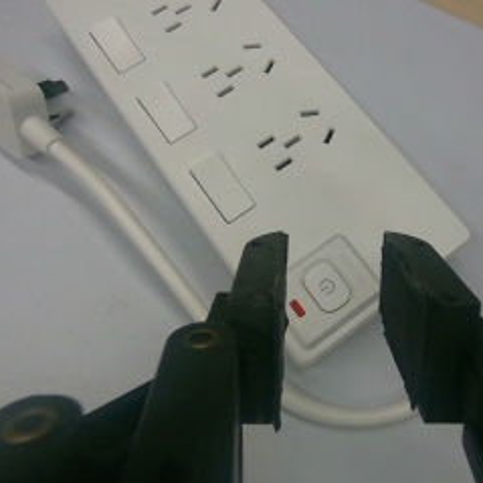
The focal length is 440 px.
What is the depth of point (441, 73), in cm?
22.6
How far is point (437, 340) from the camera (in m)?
0.076
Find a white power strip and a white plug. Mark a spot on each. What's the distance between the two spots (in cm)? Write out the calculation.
White power strip: pixel (263, 152), depth ≈ 18.4 cm
White plug: pixel (5, 100), depth ≈ 17.9 cm
Offset in the image plane ≈ 10.8 cm
Depth offset = 18.4 − 17.9 = 0.5 cm
Total distance = √(offset in the image plane² + depth offset²) = √(10.8² + 0.5²) = 10.8 cm
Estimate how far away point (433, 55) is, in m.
0.229
